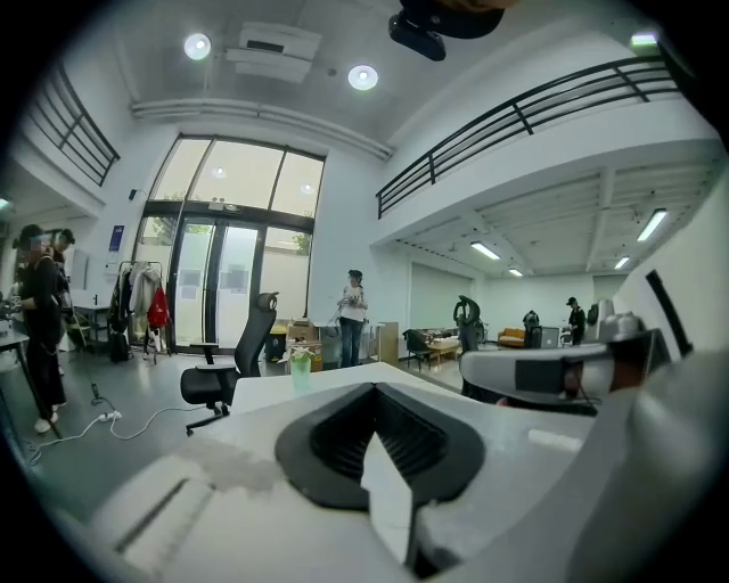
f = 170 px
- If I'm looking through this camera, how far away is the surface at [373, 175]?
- Looks like 3.580 m.
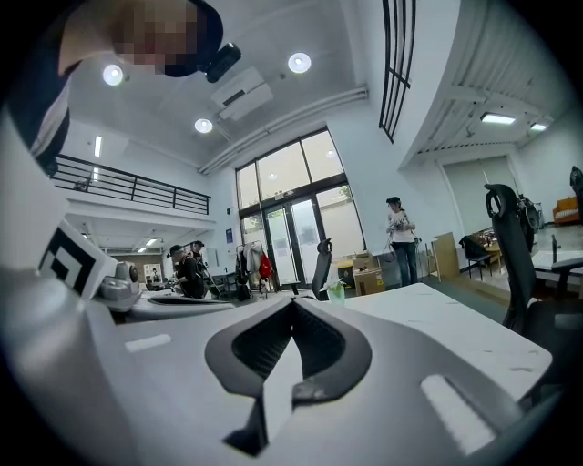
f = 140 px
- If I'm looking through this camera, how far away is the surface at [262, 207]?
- Looks like 4.066 m.
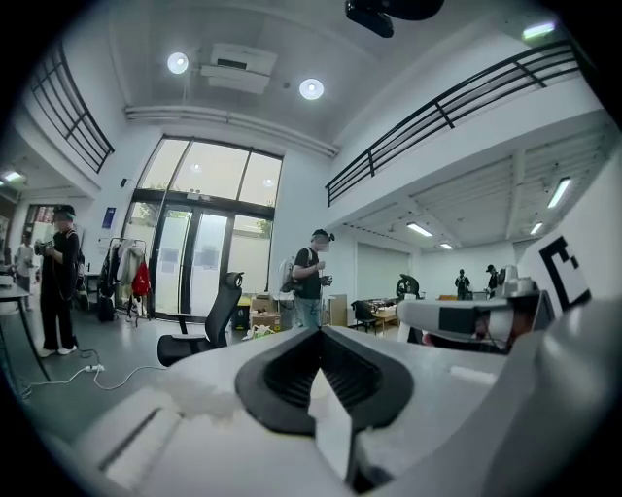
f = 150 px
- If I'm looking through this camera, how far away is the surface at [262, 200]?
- Looks like 3.346 m.
